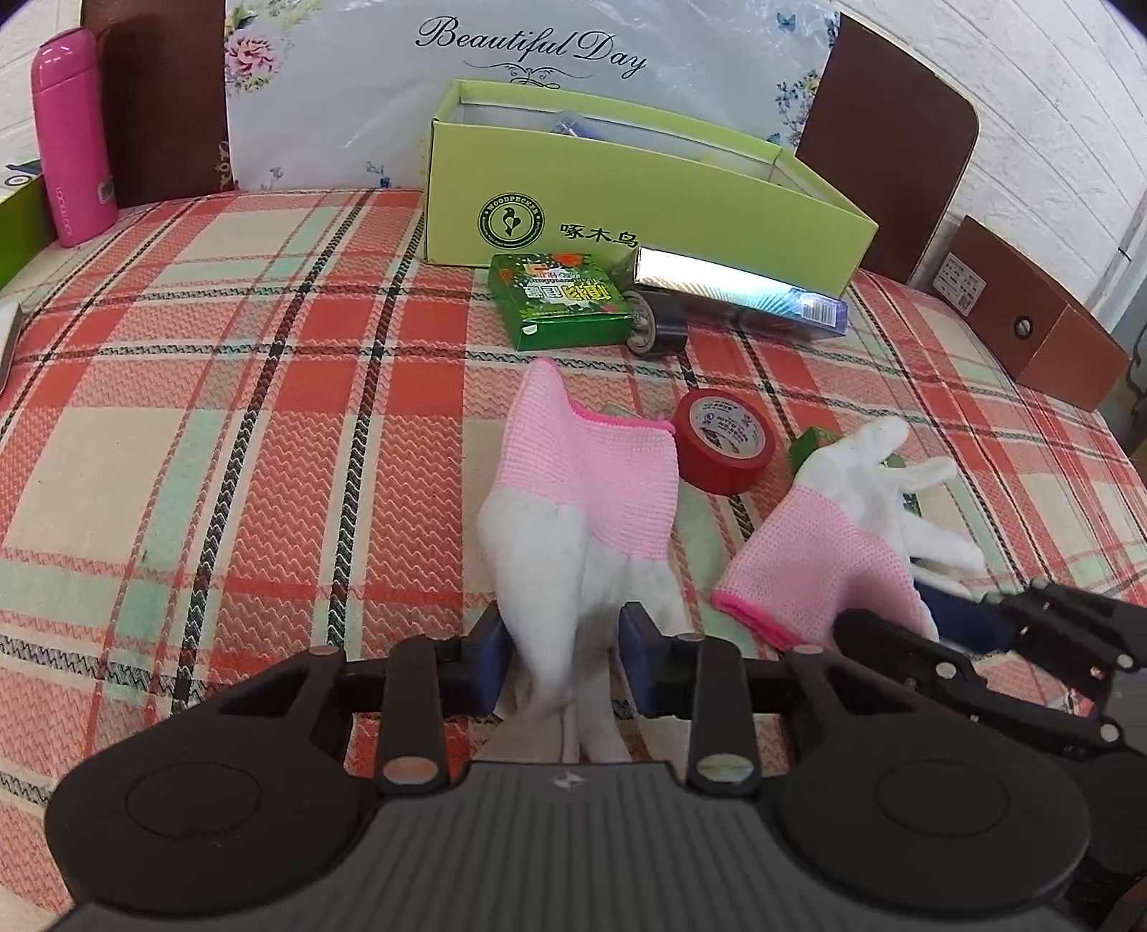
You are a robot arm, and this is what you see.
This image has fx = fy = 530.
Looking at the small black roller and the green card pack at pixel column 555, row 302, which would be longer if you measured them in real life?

The green card pack.

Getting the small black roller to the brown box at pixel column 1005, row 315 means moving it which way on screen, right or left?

Right.

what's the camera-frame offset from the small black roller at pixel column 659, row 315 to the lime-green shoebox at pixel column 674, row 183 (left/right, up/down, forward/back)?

0.014 m to the right / 0.081 m up / 0.005 m forward.

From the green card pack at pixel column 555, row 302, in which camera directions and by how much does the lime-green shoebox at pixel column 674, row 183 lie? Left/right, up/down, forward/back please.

0.064 m to the right / 0.075 m up / 0.003 m forward.

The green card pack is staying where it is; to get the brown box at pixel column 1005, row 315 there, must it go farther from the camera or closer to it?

Closer.

